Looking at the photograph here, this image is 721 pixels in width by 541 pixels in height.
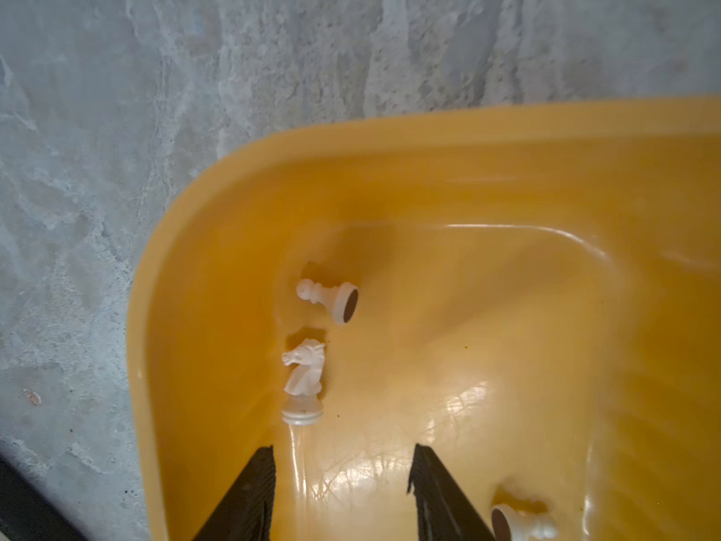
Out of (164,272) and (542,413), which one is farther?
(542,413)

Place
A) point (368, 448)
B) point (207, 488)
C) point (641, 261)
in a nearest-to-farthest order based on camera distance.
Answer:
1. point (207, 488)
2. point (641, 261)
3. point (368, 448)

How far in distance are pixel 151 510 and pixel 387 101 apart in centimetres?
14.6

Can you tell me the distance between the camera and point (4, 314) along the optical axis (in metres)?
0.147

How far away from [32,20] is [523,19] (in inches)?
7.78

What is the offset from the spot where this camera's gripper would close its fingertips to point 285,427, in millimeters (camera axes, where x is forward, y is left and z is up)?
(43, 28, -11)

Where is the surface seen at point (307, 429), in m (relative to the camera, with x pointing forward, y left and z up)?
(0.135, 0.025, -0.069)

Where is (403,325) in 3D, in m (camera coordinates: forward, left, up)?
(0.127, -0.018, -0.022)

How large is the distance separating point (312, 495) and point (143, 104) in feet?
0.598

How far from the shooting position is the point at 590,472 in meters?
0.126

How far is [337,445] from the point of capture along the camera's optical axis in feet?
0.442

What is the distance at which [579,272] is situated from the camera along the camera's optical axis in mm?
119

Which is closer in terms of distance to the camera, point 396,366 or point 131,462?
point 396,366

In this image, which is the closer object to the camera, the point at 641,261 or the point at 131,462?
the point at 641,261

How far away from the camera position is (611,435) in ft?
0.399

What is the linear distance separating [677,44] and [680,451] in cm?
12.4

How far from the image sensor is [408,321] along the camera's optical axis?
0.127 m

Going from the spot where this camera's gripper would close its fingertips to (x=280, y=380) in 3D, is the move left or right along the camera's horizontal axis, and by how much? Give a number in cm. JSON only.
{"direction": "left", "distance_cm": 2.9}

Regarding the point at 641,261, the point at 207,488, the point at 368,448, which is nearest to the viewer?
the point at 207,488

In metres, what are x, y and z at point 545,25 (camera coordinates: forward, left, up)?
(0.114, -0.063, 0.078)

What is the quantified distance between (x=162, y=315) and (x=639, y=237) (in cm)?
15.0

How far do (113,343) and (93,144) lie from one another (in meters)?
0.088

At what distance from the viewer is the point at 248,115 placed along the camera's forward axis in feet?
0.413

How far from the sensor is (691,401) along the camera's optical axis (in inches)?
3.93

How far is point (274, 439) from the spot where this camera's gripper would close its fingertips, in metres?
0.054

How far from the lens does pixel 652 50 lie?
11.3 cm

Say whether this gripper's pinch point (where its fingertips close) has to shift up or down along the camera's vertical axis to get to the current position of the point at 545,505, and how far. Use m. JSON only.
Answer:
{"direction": "down", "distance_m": 0.039}
